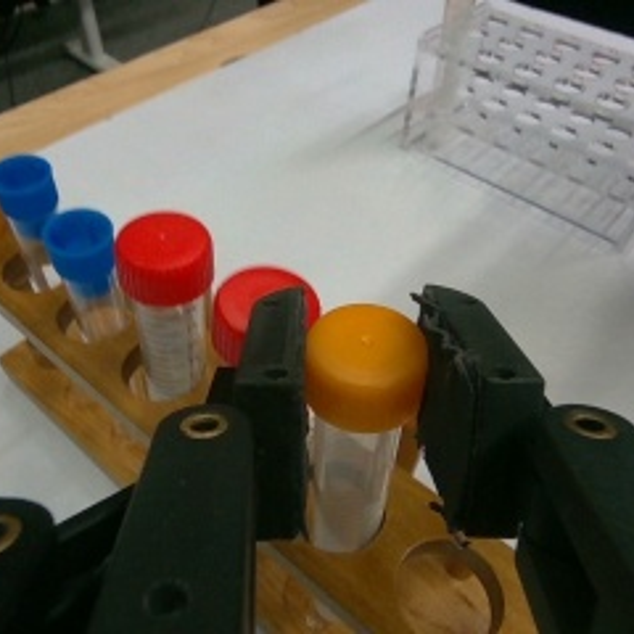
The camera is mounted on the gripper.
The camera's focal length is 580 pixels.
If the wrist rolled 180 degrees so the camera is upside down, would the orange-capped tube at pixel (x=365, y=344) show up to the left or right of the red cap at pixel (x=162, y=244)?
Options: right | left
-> left
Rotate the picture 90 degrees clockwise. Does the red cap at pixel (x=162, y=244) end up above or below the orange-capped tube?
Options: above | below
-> above
